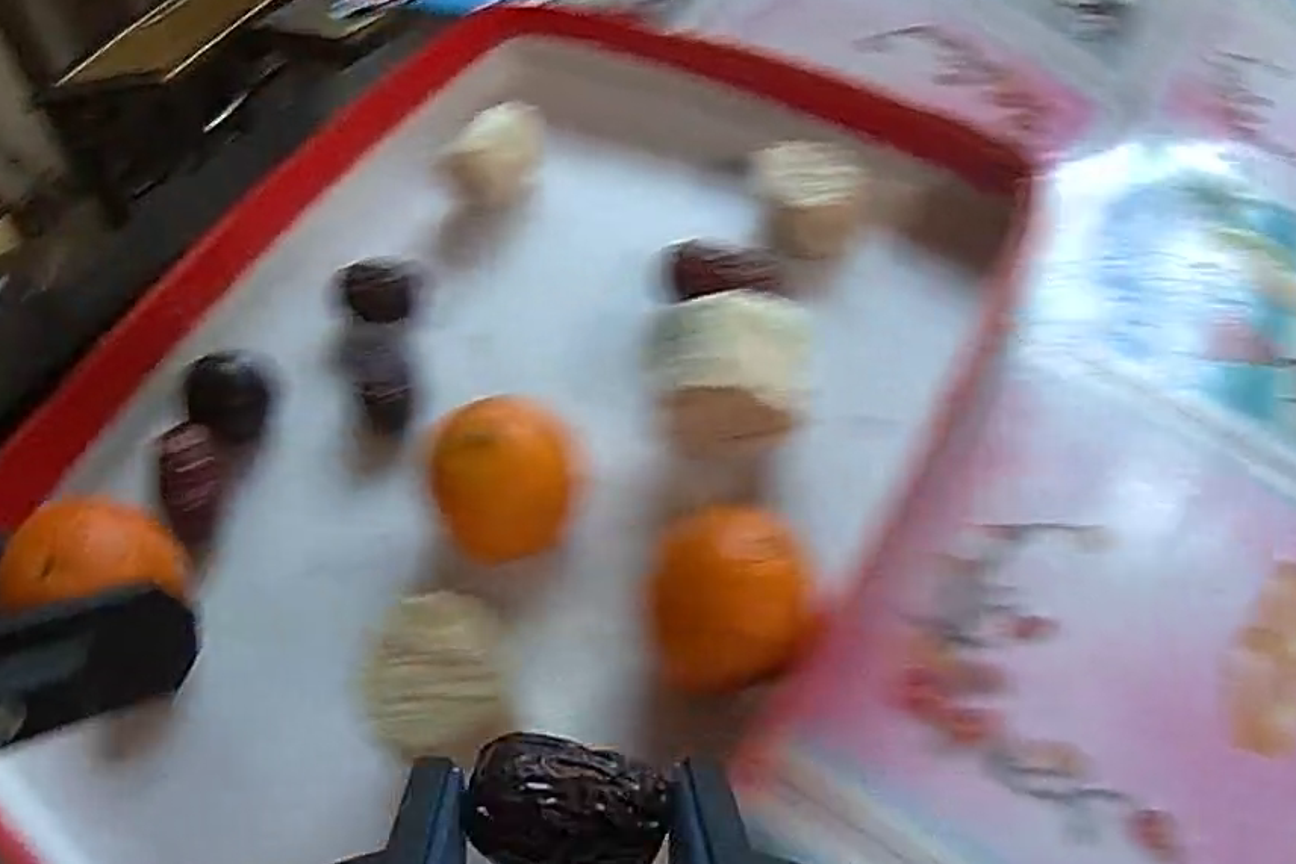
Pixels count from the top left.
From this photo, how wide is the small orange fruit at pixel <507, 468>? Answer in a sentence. Edge to edge, the small orange fruit at pixel <507, 468> spans 3.2 centimetres.
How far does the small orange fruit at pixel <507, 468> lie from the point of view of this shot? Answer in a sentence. The z-distance from the camera to the small orange fruit at pixel <507, 468> is 18.9 centimetres.
